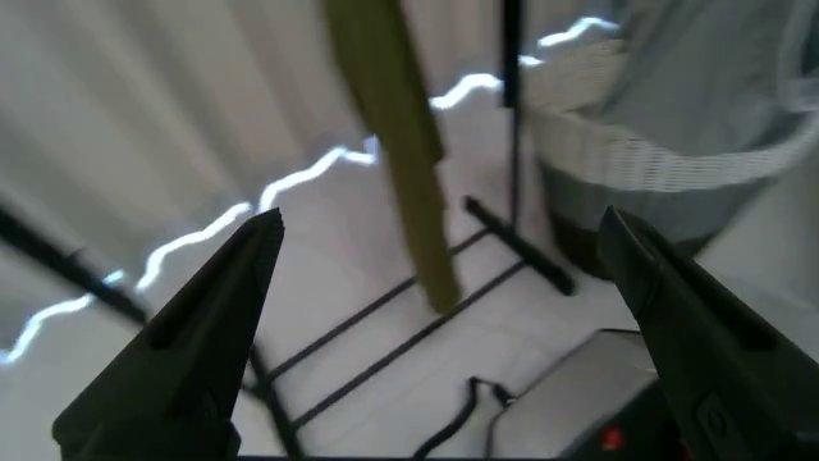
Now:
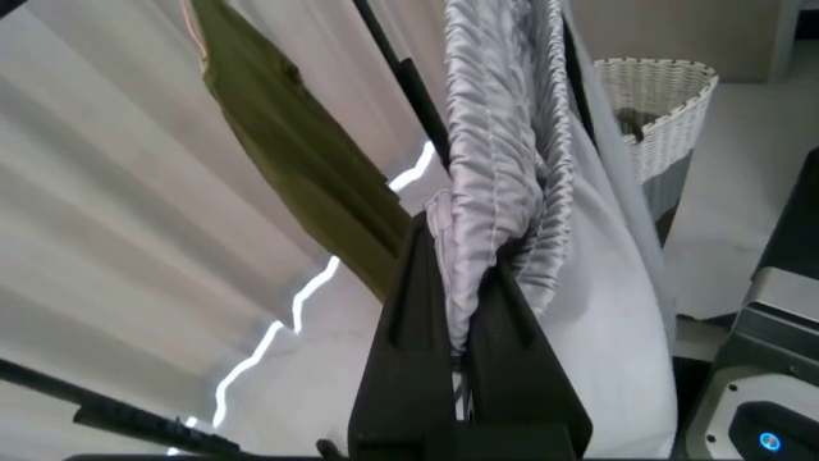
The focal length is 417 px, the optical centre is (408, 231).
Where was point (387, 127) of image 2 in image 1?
[431, 37]
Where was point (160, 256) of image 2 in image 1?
[129, 77]
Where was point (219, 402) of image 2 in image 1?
[150, 266]
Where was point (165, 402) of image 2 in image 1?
[89, 245]
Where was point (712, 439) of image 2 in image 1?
out of view
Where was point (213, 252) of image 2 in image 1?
[192, 98]
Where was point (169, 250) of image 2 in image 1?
[142, 74]
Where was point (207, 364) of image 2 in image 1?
[150, 221]
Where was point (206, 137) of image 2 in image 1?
out of view
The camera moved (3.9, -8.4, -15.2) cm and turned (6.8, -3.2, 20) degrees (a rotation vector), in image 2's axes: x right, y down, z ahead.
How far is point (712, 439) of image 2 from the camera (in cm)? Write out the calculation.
In image 1: out of view, so can't triangulate
Depth ≈ 42.2 cm
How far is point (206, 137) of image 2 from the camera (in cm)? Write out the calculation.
In image 1: out of view, so can't triangulate
Depth ≈ 118.9 cm
